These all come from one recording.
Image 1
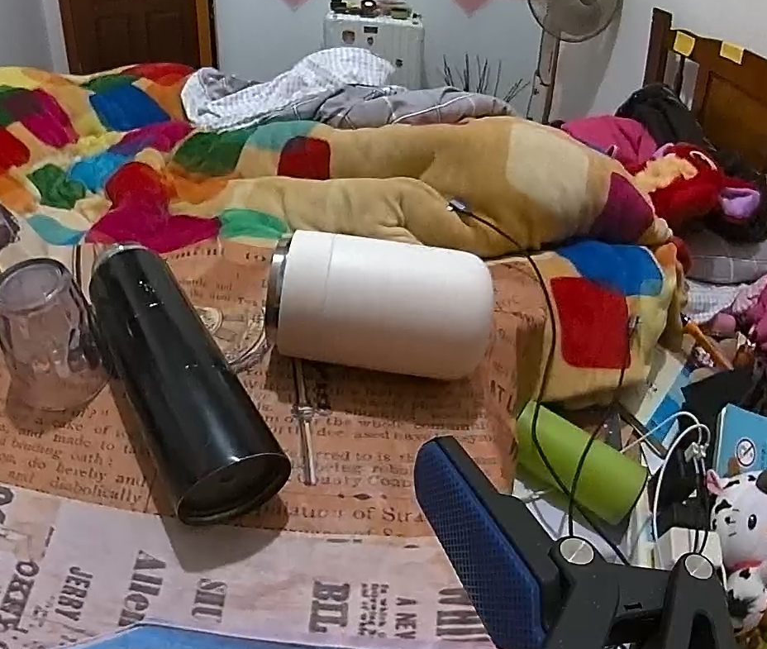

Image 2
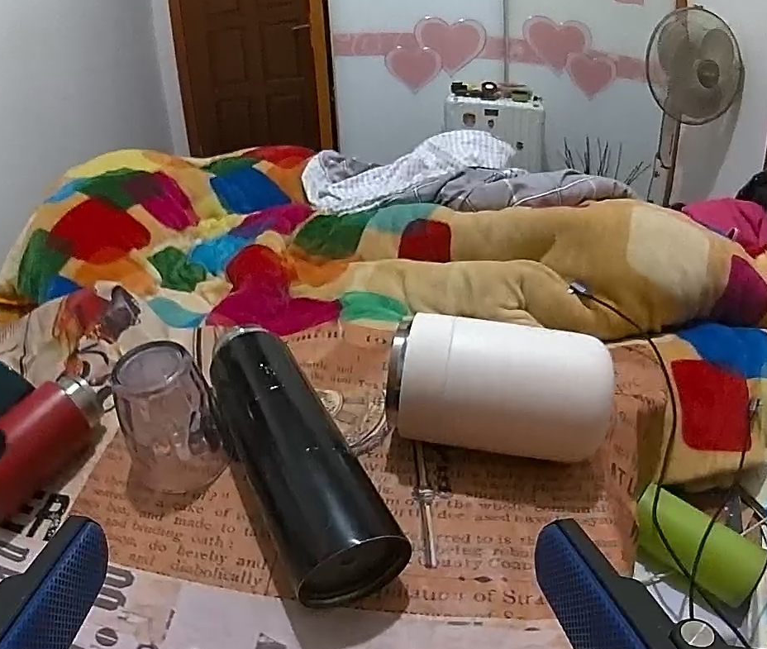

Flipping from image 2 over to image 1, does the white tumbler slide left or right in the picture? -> left
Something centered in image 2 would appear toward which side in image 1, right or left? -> left
